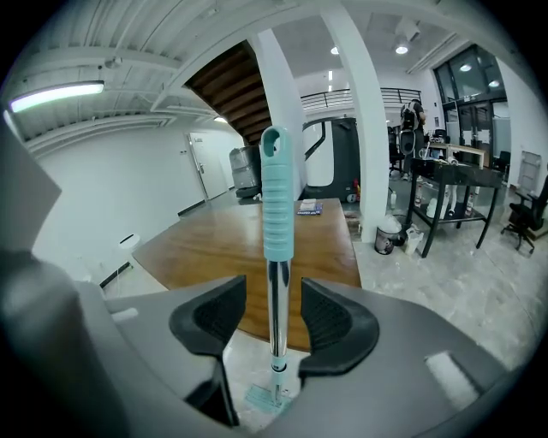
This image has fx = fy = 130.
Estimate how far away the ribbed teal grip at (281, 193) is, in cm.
8.5
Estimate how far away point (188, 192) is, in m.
2.902
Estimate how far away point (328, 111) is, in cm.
473.5
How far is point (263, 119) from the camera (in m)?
2.436
